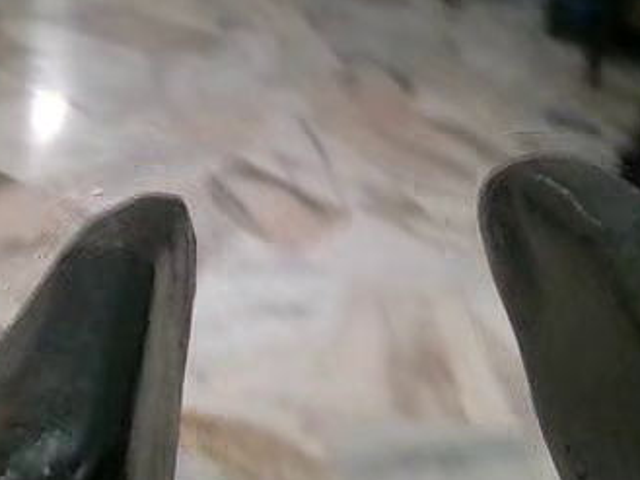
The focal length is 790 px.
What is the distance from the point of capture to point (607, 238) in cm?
7.8

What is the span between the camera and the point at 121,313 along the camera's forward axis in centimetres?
6.6

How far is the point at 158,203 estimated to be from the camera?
0.100m

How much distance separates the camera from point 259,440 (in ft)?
3.561

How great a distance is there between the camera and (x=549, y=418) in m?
0.084

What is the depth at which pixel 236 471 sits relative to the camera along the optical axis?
103.5cm

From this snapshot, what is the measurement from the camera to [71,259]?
7.4 cm
